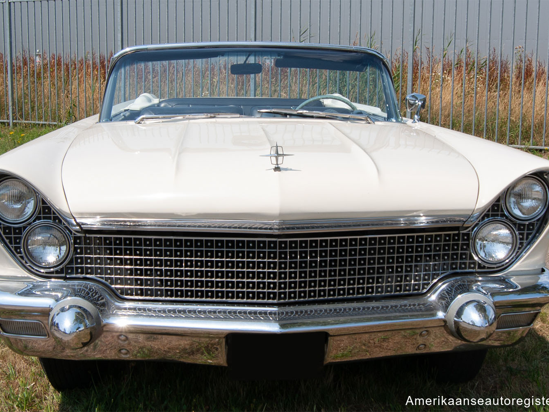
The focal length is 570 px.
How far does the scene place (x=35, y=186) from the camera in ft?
5.78

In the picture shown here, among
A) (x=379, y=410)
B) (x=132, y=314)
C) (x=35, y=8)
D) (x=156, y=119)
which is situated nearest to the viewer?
(x=132, y=314)

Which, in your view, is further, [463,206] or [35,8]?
[35,8]

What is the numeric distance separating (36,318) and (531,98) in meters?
7.65

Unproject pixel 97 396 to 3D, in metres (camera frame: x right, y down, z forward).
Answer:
(-0.67, 0.72, 2.14)

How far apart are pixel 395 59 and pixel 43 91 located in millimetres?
5580

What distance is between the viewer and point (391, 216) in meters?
1.78

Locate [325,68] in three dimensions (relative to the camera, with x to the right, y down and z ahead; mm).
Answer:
(285, -771, 3187)

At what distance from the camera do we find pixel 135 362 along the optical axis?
2422 mm

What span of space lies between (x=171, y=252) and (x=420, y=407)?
1129 mm

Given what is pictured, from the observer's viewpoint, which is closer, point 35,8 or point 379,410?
point 379,410

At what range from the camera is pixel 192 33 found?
8509mm

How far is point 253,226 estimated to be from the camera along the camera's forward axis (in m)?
1.71

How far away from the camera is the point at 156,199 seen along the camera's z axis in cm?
171

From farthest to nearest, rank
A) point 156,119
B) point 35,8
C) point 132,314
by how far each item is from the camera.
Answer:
point 35,8 > point 156,119 > point 132,314

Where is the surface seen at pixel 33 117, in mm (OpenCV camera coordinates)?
(-4068, -1498, 9535)

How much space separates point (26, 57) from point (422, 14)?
6674 mm

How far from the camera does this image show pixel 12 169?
5.86ft

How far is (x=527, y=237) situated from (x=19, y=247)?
1.70 m

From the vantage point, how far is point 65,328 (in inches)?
66.6

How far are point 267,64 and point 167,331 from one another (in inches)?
74.1

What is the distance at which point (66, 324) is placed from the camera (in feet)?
5.54

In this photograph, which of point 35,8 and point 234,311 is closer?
point 234,311
